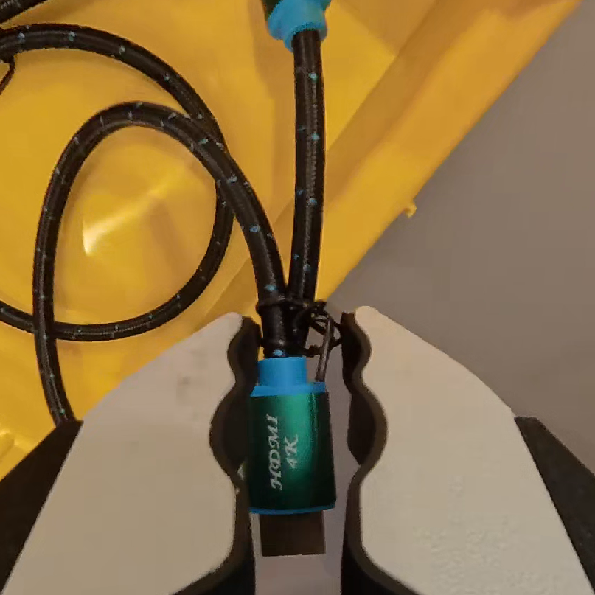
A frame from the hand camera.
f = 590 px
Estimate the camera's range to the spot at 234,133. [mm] Roughly 200mm
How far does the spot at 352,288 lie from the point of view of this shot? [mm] Roughly 221mm
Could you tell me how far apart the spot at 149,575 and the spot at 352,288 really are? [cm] Roughly 16.3cm
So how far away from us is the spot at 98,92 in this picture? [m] Roughly 0.197m
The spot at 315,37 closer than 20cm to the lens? Yes
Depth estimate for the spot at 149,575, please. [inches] Roughly 2.6in
